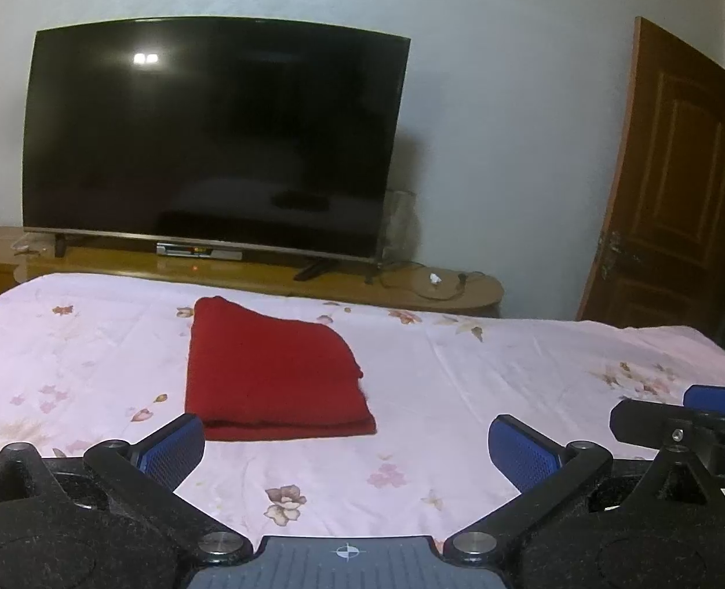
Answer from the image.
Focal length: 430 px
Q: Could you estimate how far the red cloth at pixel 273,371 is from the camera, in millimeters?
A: 546mm
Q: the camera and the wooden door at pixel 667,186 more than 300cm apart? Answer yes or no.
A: no
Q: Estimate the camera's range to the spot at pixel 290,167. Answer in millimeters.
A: 1212mm
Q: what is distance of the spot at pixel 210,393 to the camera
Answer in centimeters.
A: 47.4cm
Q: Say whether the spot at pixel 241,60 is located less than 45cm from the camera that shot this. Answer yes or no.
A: no
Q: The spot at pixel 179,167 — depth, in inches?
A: 46.0in
